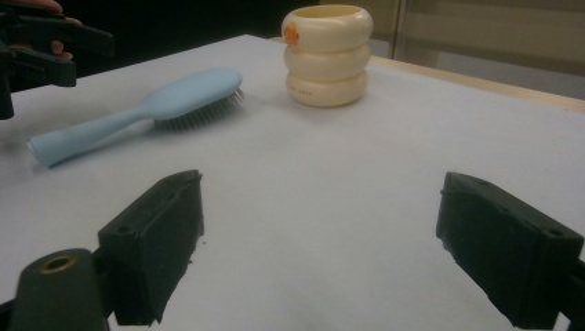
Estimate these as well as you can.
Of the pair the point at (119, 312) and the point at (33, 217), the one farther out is the point at (33, 217).
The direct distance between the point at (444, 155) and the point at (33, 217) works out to 354 mm.
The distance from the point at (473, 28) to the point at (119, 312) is 1833 mm.
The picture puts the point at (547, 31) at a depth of 1292 mm.
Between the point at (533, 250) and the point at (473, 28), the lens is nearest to the point at (533, 250).
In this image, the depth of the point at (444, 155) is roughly 276 mm.
